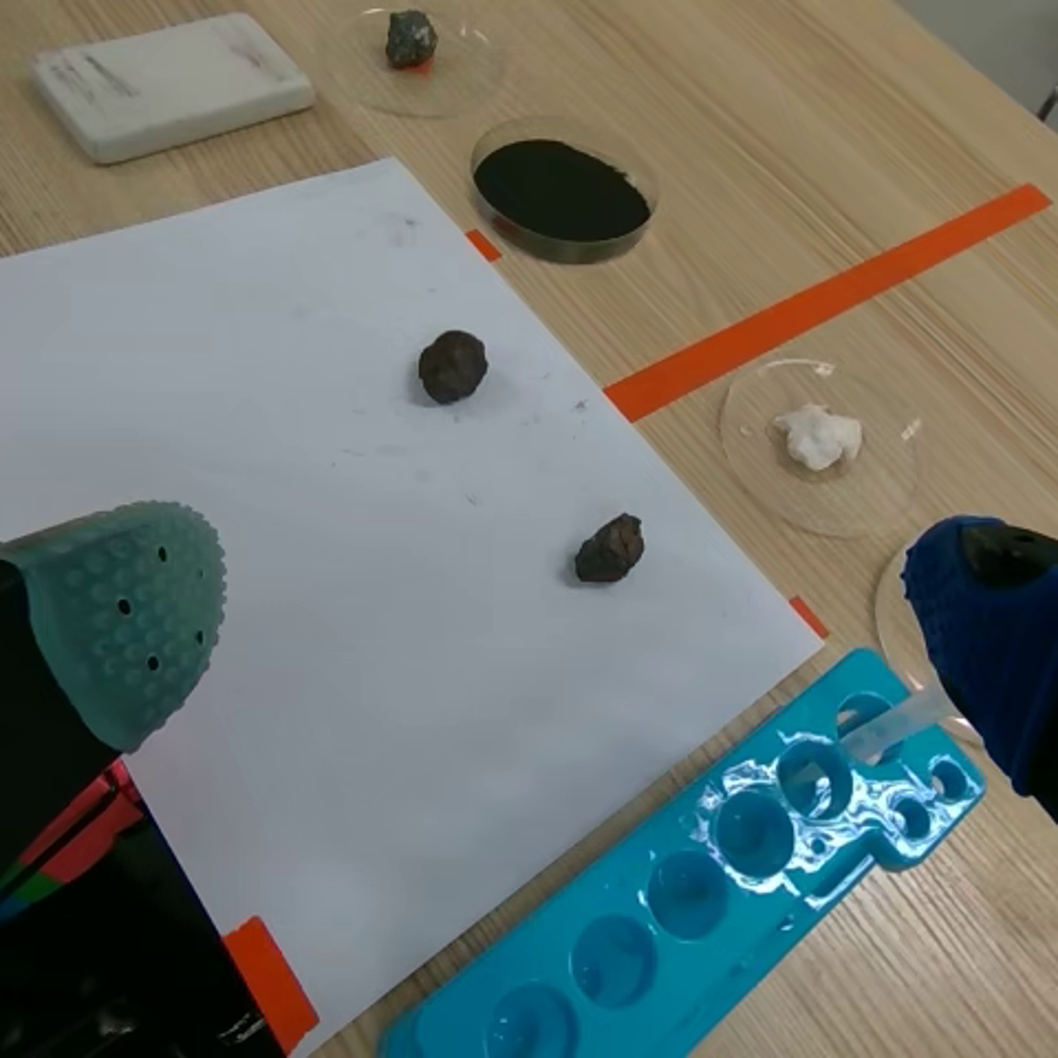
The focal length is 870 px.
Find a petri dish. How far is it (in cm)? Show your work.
Pixel: (851, 497)
Endpoints: (726, 399), (913, 493)
Span in pixels = √((913 − 726)² + (493 − 399)²) = 209 px
Actual span ≈ 8.9 cm
Depth = focal length × actual span ÷ span in pixels = 870 × 8.9 ÷ 209 = 37.0 cm
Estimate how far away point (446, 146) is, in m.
0.413
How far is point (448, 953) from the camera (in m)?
0.245
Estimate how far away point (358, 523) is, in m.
0.305
